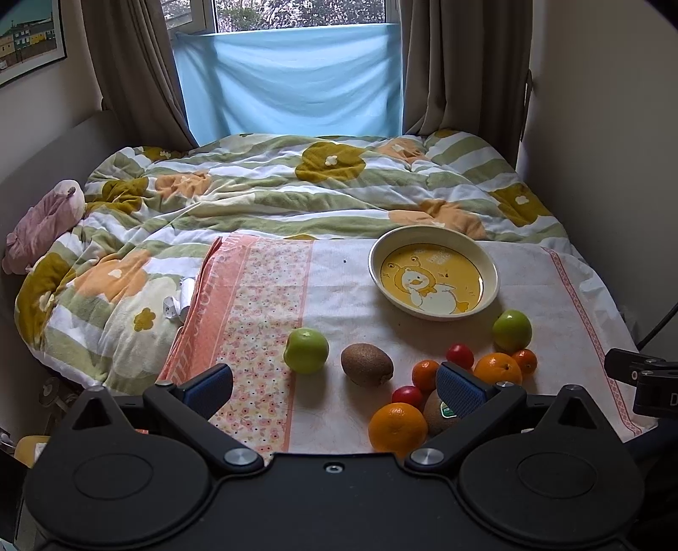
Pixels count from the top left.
(1) Which sits closer to the camera, the spot at (455, 93) or the spot at (565, 246), in this frame? Tell me briefly.
Solution: Looks like the spot at (565, 246).
(2) Which sits closer to the camera, the spot at (350, 83) or the spot at (323, 349), in this frame? Tell me briefly.
Solution: Looks like the spot at (323, 349).
(3) Which sits closer to the camera, the spot at (282, 71) or the spot at (282, 458), in this frame? Tell me briefly.
Solution: Looks like the spot at (282, 458).
(4) Distance of the spot at (323, 77) from the lens? Tell me briefly.
Solution: 131.4 centimeters from the camera.
(5) Any idea how far the spot at (350, 83) is from the spot at (323, 349)? Tell me briefly.
Solution: About 148.9 centimeters apart.
